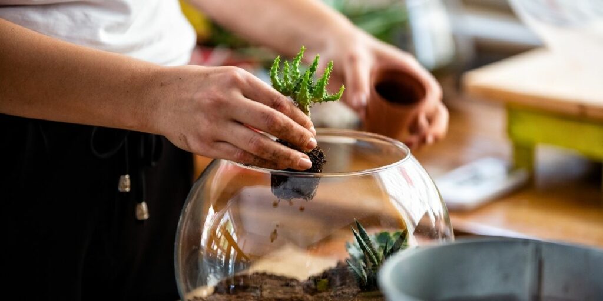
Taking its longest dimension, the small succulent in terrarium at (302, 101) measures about 13.4 centimeters.
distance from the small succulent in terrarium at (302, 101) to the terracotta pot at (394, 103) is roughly 28.5 centimeters
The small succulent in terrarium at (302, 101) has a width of 6.3 centimeters.
